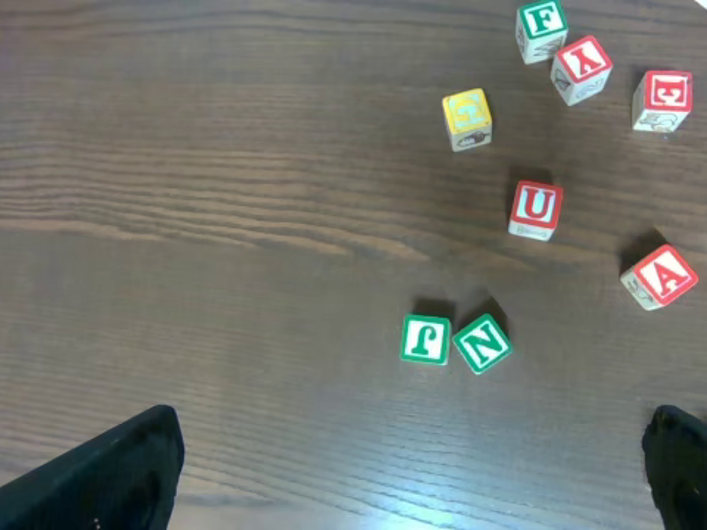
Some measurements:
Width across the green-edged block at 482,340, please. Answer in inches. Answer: Around 1.2 in
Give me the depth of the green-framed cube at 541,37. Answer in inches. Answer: Around 13.7 in
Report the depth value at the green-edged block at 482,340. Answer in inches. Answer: Around 12.2 in
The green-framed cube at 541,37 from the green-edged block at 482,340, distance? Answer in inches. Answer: Around 8.8 in
